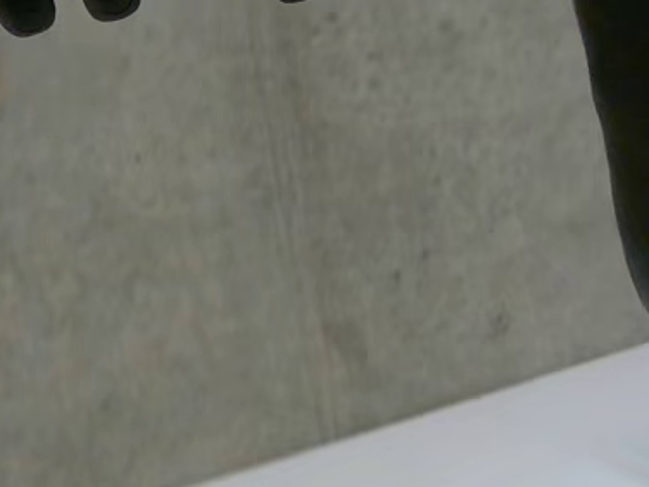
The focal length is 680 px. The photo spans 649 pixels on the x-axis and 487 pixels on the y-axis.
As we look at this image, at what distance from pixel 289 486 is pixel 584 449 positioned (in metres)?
0.268

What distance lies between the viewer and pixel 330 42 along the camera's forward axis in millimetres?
669

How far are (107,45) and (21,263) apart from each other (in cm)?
20.9

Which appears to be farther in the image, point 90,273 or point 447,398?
point 447,398

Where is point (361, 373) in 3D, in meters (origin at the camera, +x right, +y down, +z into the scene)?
(0.038, 0.134, 0.708)

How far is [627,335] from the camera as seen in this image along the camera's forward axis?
0.816 metres

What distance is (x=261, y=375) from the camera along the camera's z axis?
0.673m

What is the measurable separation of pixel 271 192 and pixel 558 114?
0.345 m

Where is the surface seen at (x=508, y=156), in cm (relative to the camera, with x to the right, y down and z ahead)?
(20.2, -9.7, 74.5)

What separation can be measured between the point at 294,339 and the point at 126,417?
0.174 m

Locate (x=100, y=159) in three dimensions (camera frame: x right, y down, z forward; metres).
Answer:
(-0.203, -0.076, 0.608)

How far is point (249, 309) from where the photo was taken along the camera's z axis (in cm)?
66.4

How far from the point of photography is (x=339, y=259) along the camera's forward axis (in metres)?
0.690

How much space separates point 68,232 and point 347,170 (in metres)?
0.274

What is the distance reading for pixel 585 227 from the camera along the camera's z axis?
78.6 centimetres

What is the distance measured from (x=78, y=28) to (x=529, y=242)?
0.516 m

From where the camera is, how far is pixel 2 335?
59.3 centimetres

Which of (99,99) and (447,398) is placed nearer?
(99,99)

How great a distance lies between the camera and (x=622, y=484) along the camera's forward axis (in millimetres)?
558

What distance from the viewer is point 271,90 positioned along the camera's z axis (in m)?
0.653
